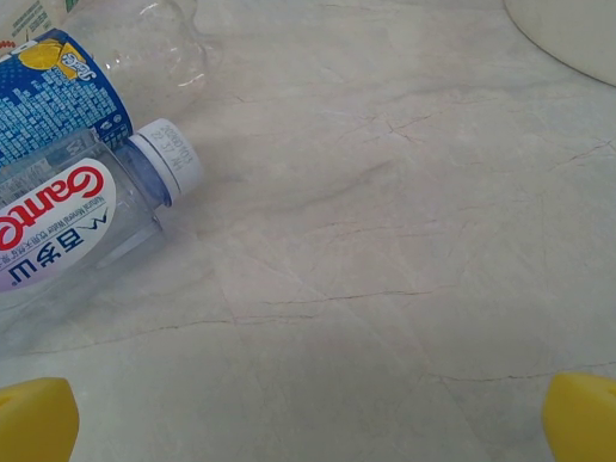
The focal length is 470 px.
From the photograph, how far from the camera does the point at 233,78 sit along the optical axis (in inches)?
10.77

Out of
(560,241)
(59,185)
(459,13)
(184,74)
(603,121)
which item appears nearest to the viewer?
(59,185)

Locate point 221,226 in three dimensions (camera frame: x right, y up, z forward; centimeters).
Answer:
(-3.8, 0.2, 20.6)

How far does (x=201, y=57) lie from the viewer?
261 millimetres

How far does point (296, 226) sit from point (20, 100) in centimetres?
12.3

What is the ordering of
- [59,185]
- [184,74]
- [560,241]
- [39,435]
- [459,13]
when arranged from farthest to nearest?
[459,13]
[184,74]
[560,241]
[59,185]
[39,435]

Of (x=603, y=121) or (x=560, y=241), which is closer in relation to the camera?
(x=560, y=241)

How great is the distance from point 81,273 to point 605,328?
20.2 centimetres

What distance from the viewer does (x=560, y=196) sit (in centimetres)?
20.0

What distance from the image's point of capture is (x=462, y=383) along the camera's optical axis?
156 millimetres

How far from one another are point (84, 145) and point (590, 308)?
213mm

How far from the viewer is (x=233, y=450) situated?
5.90 inches

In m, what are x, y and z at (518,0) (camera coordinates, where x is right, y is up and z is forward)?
(0.123, 0.134, 0.271)

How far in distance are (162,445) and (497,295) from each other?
0.128m

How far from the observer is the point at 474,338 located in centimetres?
16.6

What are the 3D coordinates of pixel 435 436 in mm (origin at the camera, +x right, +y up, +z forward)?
(40, -64, 147)

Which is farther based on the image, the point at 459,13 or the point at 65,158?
the point at 459,13

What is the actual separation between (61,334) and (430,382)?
139 mm

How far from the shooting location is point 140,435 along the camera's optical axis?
0.155m

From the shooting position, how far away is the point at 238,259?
0.639 feet

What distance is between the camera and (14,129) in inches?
7.23

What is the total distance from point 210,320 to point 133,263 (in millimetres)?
46

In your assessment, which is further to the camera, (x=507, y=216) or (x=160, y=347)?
(x=507, y=216)
